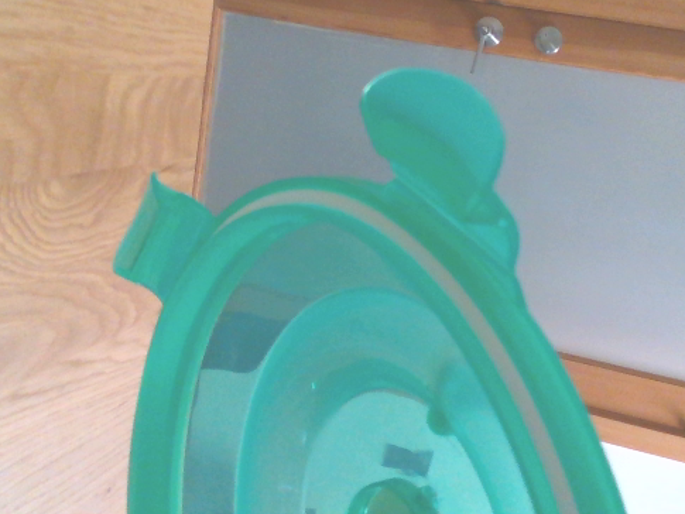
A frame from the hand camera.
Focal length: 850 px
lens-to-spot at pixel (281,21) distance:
2.05 m.
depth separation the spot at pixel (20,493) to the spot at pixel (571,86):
1.44 m.
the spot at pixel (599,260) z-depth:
1.98 m.
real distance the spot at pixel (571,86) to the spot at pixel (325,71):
0.58 m.
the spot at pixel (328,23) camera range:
2.01 m.
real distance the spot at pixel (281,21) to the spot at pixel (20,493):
1.72 m.
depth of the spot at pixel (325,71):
2.04 m.
